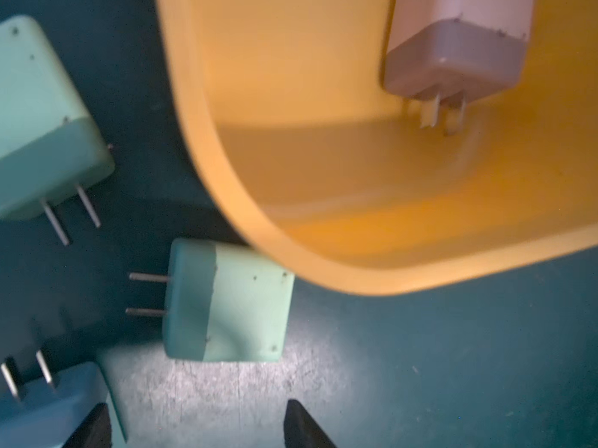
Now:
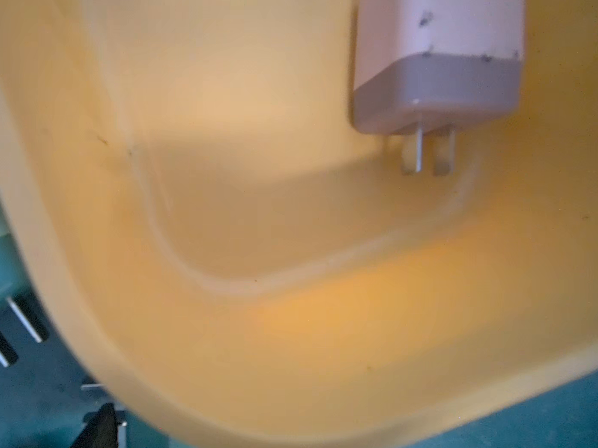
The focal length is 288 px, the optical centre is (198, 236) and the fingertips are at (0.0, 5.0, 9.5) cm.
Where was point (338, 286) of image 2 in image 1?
[357, 218]
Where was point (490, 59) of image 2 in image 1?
[504, 35]
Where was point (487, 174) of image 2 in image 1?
[483, 146]
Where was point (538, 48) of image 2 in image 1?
[538, 40]
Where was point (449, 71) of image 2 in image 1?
[471, 38]
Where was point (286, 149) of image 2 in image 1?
[324, 97]
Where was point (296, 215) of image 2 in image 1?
[325, 157]
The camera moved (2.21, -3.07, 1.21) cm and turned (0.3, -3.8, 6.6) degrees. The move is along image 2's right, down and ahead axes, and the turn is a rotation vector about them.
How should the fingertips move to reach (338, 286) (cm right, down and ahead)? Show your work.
In image 1: (357, 218)
Lens distortion: small
Corrected for the turn = (357, 218) rotated by (-0.3, 3.8, -6.6) degrees = (380, 199)
Shift in y = 199 - 286 = -87 px
Pixels from centre = 199 - 236 = -37 px
Depth = (focal length × move down - pixels from centre × move ahead) / shift = (288 × (-3.07) - (-37) × 1.21) / (-87) = (-884.16 - (-44.77)) / (-87) = -839.39 / (-87) = 9.6 cm
Right of the camera = (x - centre x) × depth / focal length = (338 - 198) × 9.6 / 288 = 4.7 cm
Down from the camera = (y - centre y) × depth / focal length = (286 - 236) × 9.6 / 288 = 1.7 cm
Offset = (right, down, depth) - fingertips = (4.7, 1.7, 9.6) - (0.0, 5.0, 9.5) = (4.7, -3.3, 0.1) cm
Between the fingers? no
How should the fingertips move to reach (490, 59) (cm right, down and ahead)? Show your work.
In image 1: (504, 35)
Lens distortion: small
Corrected for the turn = (504, 35) rotated by (-0.3, 3.8, -6.6) degrees = (518, -15)
Shift in y = -15 - 59 = -74 px
Pixels from centre = -15 - 236 = -251 px
Depth = (focal length × move down - pixels from centre × move ahead) / shift = (288 × (-3.07) - (-251) × 1.21) / (-74) = (-884.16 - (-303.71)) / (-74) = -580.45 / (-74) = 7.8 cm
Right of the camera ≈ 8.0 cm
Down from the camera ≈ -4.5 cm
Offset = (right, down, depth) - fingertips = (8.0, -4.5, 7.8) - (0.0, 5.0, 9.5) = (8.0, -9.5, -1.7) cm
Between the fingers? no
